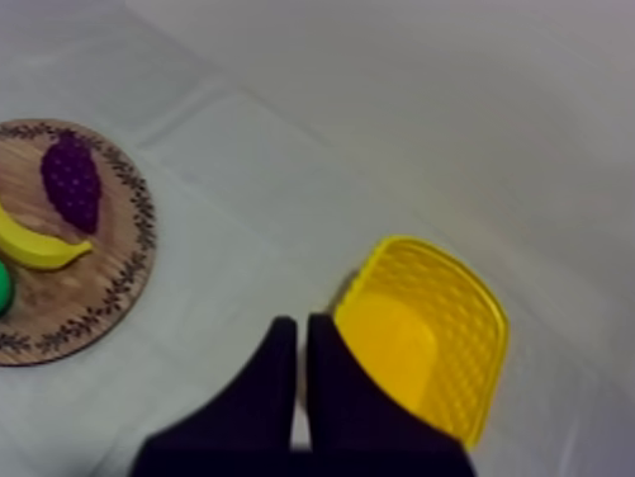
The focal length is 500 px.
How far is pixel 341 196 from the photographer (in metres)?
0.639

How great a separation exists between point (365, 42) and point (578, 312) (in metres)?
0.475

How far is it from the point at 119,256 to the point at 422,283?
33.1 cm

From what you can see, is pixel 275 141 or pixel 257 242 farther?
pixel 275 141

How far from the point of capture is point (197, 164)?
1.913ft

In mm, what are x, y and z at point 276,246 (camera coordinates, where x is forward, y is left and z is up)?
(564, 46, -9)

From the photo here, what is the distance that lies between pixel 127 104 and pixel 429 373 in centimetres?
50.2

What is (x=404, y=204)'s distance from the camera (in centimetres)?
66.9

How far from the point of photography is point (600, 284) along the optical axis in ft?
1.936

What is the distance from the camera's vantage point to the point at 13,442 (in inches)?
13.91

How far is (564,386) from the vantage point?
61.4 cm

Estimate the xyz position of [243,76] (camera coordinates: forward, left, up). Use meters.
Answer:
(0.678, 0.106, 0.233)

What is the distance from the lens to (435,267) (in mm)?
527

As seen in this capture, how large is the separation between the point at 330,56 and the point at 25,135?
0.396m

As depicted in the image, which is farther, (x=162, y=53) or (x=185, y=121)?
(x=162, y=53)

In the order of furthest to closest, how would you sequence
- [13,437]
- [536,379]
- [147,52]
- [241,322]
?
[147,52]
[536,379]
[241,322]
[13,437]

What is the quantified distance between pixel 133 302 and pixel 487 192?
0.444 meters

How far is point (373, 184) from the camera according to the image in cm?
67.0

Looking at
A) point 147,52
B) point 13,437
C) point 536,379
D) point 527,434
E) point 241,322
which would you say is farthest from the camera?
point 147,52

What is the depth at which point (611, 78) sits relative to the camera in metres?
0.451

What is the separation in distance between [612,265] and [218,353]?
50.1cm

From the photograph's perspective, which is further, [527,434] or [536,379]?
[536,379]

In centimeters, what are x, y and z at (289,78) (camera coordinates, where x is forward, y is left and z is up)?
(65.2, 3.8, 22.0)
